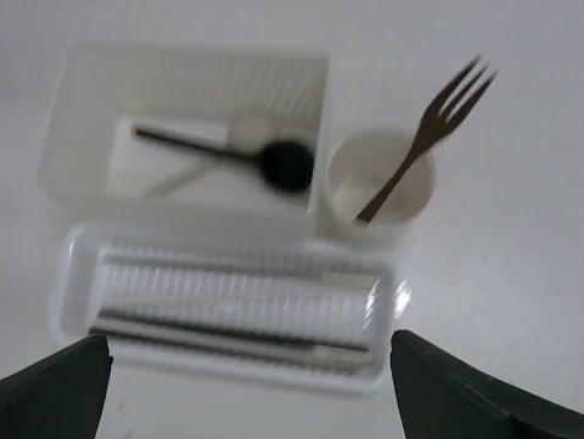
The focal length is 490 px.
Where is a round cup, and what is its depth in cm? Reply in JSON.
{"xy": [369, 158], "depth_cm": 37.3}
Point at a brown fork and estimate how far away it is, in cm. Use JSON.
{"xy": [442, 116], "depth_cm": 30.7}
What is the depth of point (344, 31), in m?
0.45
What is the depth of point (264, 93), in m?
0.39
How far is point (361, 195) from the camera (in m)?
0.41
